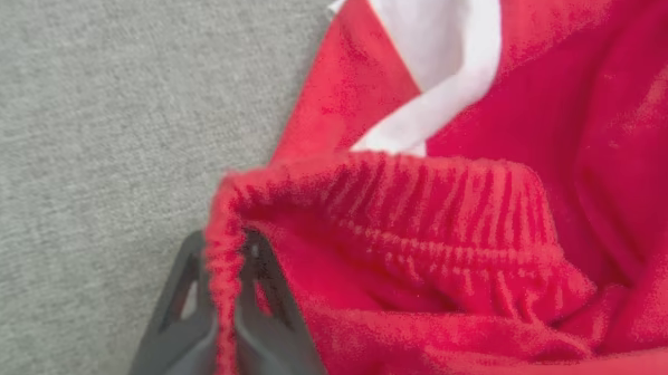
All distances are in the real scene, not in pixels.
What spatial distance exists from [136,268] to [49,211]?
0.027m

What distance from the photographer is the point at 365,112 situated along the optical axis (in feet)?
0.501

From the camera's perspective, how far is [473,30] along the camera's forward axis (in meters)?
0.135

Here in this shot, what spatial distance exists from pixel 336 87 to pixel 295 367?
99mm

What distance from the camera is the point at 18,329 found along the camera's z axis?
0.385ft

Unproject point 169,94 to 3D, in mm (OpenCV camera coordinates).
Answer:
(-46, -27, 150)

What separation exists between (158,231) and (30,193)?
3.4 cm

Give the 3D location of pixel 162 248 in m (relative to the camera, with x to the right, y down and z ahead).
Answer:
(-0.043, 0.015, 0.133)

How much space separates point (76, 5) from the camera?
153 mm

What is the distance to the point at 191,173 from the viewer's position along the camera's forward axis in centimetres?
14.3

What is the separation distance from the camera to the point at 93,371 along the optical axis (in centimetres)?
12.0

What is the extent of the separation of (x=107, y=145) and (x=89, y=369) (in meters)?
0.058

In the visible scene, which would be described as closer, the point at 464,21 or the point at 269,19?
the point at 464,21

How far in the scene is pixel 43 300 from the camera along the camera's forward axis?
0.397 feet

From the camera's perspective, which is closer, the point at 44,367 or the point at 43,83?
the point at 44,367

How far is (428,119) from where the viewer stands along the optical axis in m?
0.139

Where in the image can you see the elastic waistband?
(420, 194)
